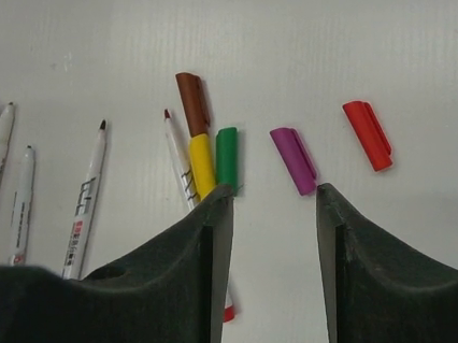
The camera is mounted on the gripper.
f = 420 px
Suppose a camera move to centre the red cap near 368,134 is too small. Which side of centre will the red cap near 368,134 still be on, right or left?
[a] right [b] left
[a]
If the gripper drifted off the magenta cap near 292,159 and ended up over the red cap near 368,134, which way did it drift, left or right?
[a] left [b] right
[b]
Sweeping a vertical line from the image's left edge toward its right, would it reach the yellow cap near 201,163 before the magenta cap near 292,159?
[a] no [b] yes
[b]
